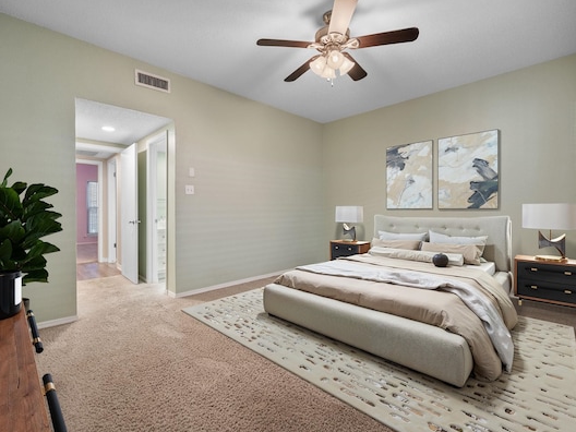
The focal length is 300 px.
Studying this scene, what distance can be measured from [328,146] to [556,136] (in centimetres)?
310

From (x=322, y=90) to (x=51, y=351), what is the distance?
4.08 meters

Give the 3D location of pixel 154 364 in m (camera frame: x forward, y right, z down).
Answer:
(2.07, -0.95, 1.05)

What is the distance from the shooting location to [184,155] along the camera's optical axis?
144 inches

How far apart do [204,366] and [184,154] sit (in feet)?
8.24

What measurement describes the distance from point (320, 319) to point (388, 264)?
121 cm

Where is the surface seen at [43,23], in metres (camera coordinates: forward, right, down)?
(2.53, -2.21, -1.73)

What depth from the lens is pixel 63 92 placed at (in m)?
2.72

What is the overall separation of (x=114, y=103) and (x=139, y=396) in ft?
9.15

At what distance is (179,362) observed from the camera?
2.11 meters

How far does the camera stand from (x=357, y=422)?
159 cm

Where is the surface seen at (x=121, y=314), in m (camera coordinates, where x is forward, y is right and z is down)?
(2.99, -1.72, 1.01)

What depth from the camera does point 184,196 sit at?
3.67 metres

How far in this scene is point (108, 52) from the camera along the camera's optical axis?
2984 millimetres

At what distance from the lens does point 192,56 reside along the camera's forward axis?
10.3ft

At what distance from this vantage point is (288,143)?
16.5 ft

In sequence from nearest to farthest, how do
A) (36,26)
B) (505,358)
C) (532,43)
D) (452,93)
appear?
(505,358)
(36,26)
(532,43)
(452,93)

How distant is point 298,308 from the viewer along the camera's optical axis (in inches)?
104

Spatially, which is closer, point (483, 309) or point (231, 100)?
point (483, 309)

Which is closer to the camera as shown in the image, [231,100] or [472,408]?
[472,408]

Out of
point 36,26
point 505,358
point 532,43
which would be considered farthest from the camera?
point 532,43

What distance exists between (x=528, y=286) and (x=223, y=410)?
3.38 m

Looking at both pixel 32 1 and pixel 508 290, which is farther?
pixel 508 290
